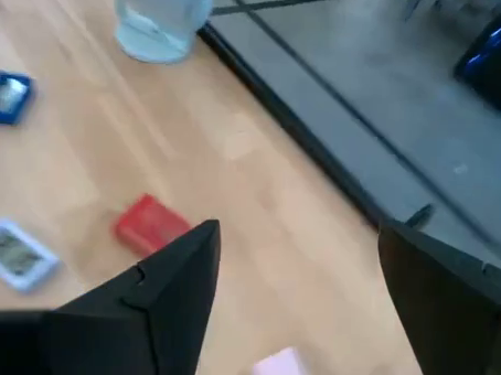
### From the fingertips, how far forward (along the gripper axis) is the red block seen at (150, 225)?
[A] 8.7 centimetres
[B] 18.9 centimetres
B

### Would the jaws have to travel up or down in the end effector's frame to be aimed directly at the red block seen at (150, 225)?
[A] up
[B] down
B

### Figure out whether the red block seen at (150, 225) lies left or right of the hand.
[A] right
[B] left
B

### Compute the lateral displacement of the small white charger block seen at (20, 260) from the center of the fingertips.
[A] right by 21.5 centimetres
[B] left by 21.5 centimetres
B

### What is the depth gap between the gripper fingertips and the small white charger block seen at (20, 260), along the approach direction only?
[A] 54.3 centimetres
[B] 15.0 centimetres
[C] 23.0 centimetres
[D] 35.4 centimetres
B

